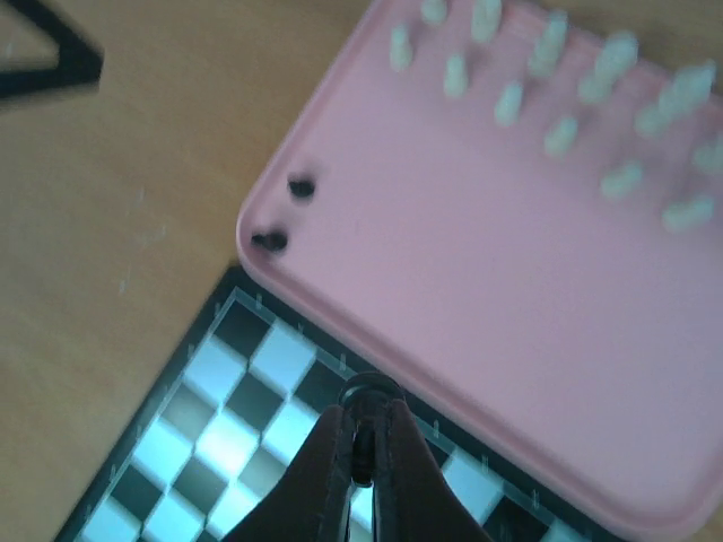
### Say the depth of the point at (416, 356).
266 mm

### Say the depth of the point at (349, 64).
282 mm

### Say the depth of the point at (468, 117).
268 mm

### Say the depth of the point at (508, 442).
245 mm

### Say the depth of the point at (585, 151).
255 mm

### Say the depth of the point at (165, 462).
275 mm

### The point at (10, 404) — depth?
315 mm

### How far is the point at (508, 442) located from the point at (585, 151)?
172 mm

